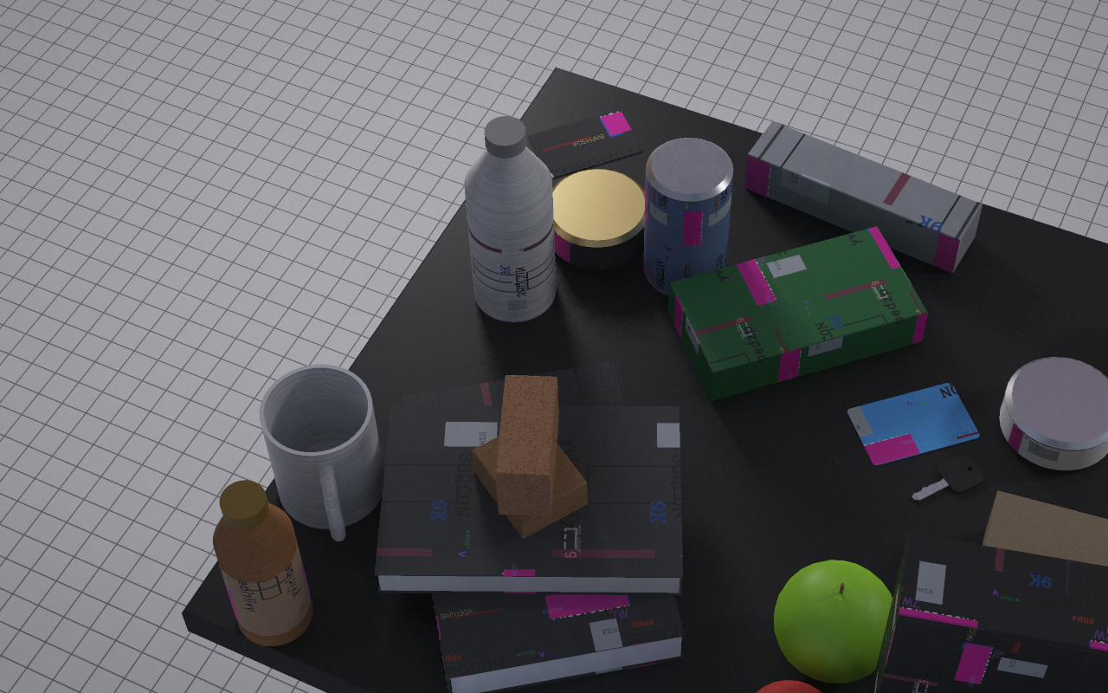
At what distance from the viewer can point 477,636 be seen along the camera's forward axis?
124.4 cm

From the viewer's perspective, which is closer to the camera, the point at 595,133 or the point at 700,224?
the point at 700,224

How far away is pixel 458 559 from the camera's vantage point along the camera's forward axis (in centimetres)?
125.4

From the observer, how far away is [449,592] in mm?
1265

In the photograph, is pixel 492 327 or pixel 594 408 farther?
pixel 492 327

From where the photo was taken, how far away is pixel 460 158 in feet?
8.487

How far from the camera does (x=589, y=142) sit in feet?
5.153

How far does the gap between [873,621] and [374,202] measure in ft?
4.797

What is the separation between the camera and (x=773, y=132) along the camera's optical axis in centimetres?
151.7

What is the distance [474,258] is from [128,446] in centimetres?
101.6

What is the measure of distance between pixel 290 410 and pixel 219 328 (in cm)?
110.4

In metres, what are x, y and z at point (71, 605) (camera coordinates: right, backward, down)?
(-0.566, -2.158, 0.304)

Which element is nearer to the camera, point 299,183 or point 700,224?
point 700,224

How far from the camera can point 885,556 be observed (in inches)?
51.70

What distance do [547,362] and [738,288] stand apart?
0.521 ft

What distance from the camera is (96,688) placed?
82.32 inches

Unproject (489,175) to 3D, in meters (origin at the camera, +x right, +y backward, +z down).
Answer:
(-0.047, -1.346, -0.125)
